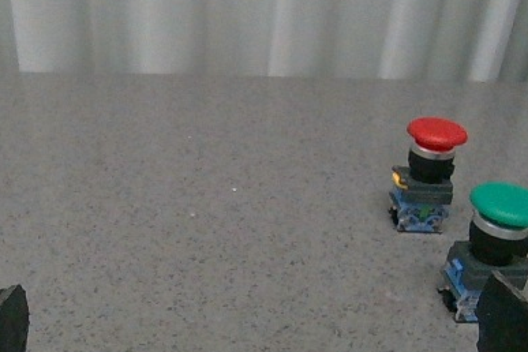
Query: gripper has to go right for the green button at (501, 239)? Reply YES or NO.
Result: YES
Query: If the gripper moves 2.8in in the direction it points, is it still short of the green button at (501, 239), or not? Reply YES or NO.
Result: YES
